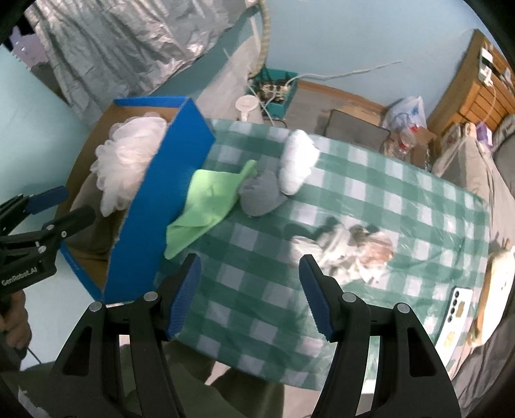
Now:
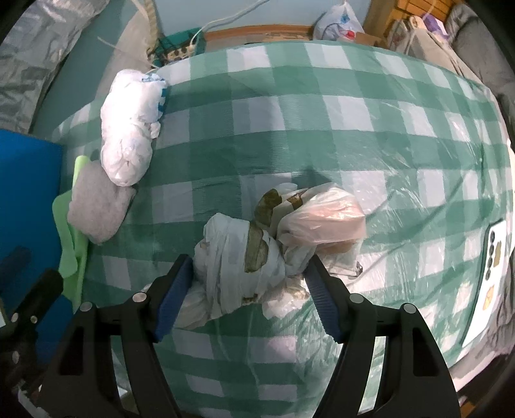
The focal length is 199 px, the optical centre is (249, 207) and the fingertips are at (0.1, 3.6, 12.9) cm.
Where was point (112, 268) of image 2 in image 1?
[240, 233]
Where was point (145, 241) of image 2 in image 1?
[279, 226]
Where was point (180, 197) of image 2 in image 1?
[309, 213]
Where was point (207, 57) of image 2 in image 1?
[339, 145]
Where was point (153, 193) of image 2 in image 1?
[295, 204]
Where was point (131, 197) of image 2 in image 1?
[284, 201]
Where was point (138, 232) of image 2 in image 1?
[275, 219]
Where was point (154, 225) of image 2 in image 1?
[289, 220]
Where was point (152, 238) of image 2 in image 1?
[285, 226]
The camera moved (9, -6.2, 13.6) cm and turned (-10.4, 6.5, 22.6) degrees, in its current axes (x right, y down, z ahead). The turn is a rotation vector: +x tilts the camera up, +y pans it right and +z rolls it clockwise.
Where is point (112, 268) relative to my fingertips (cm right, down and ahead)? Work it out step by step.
In image 1: (240, 233)
Lens distortion: too large to triangulate
Depth by eye ≈ 14.5 cm
Right of the camera ≈ -12.6 cm
Down from the camera ≈ 5.6 cm
From the fingertips = (right, down, depth) − fingertips = (-12.6, 5.6, 14.5) − (0.1, 3.6, 12.9) = (-12.7, 2.0, 1.6) cm
If I closed now, would that point be between the fingertips? no
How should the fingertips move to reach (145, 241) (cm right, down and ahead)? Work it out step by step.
In image 1: (279, 226)
Lens distortion: too large to triangulate
Depth by eye ≈ 13.9 cm
Right of the camera ≈ -8.1 cm
Down from the camera ≈ 2.6 cm
From the fingertips = (right, down, depth) − fingertips = (-8.1, 2.6, 13.9) − (0.1, 3.6, 12.9) = (-8.2, -1.0, 1.0) cm
If I closed now, would that point be between the fingertips? no
